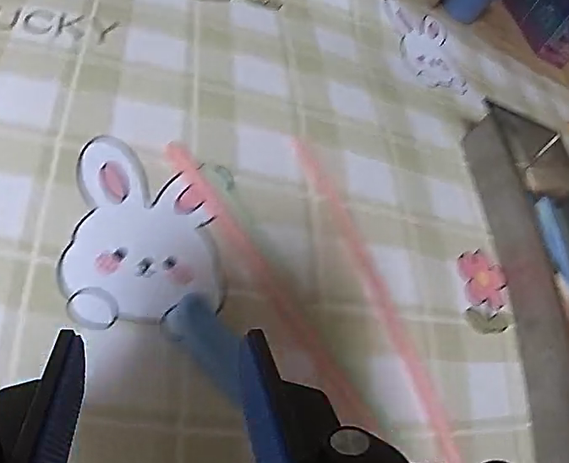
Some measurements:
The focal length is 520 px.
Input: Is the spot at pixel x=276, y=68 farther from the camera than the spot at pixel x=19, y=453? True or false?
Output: true
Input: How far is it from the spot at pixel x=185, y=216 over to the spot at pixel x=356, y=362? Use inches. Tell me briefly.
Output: Looks like 4.1 inches.
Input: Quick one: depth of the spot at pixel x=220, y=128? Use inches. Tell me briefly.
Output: I'd estimate 10.6 inches.
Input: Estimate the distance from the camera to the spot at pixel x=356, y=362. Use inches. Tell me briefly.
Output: Maybe 9.3 inches.
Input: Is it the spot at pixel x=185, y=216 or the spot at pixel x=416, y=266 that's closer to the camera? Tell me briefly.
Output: The spot at pixel x=185, y=216 is the nearer one.
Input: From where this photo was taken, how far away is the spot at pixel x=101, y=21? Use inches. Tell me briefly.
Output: 10.8 inches, roughly.
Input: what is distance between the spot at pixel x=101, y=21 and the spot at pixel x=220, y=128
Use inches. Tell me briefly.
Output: The distance is about 3.9 inches.
